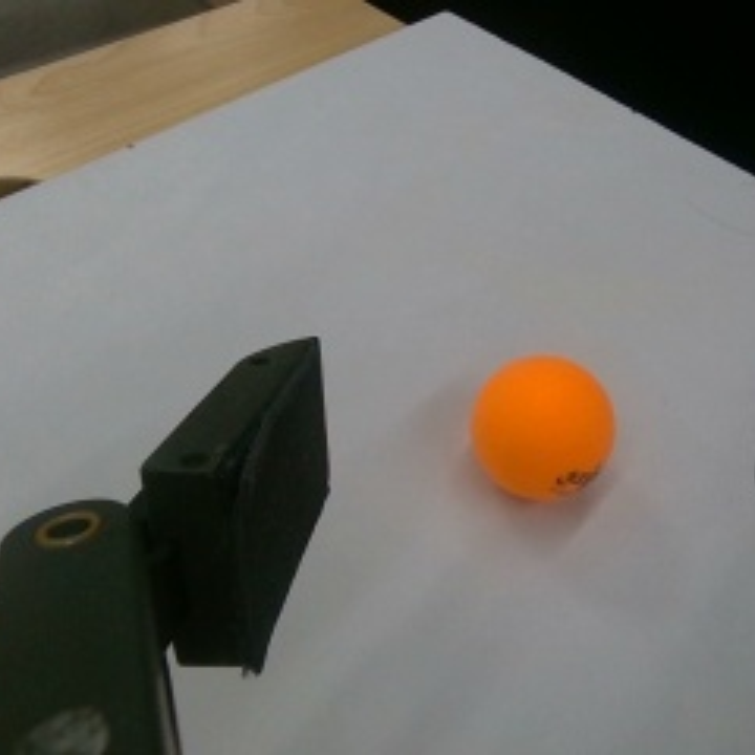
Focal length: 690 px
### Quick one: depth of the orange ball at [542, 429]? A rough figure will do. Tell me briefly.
The camera sees the orange ball at [542, 429] at a depth of 18cm.

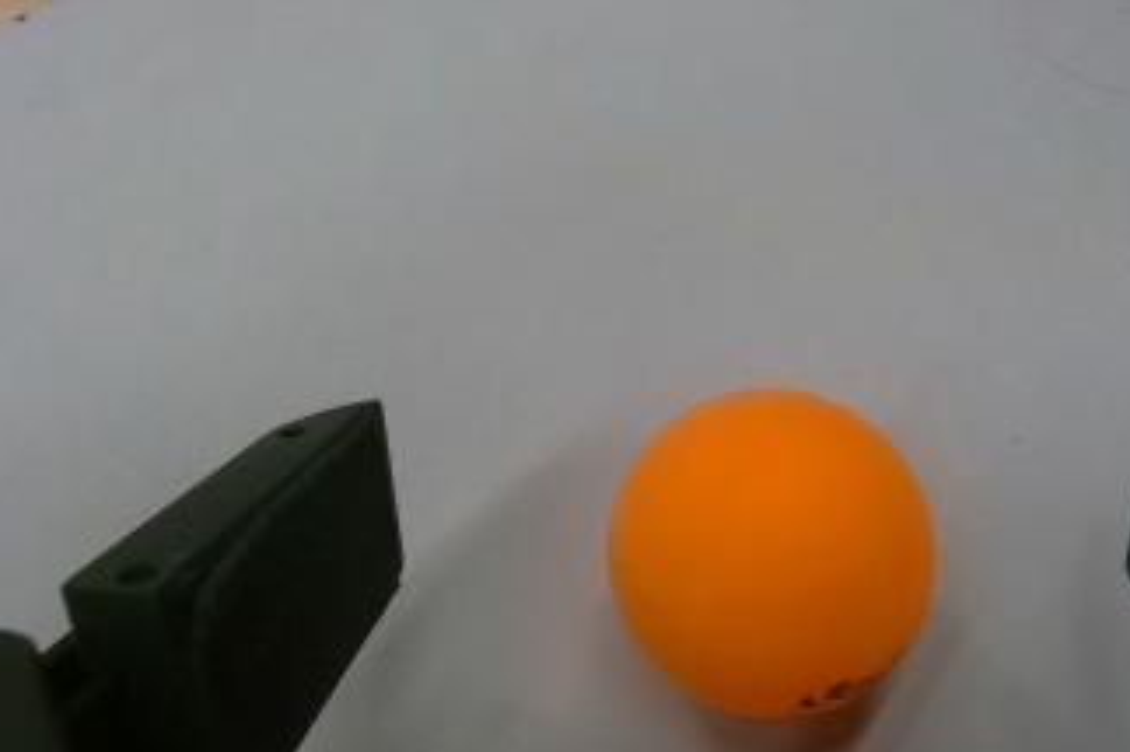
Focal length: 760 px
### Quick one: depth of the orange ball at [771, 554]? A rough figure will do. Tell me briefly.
The camera sees the orange ball at [771, 554] at a depth of 8cm.

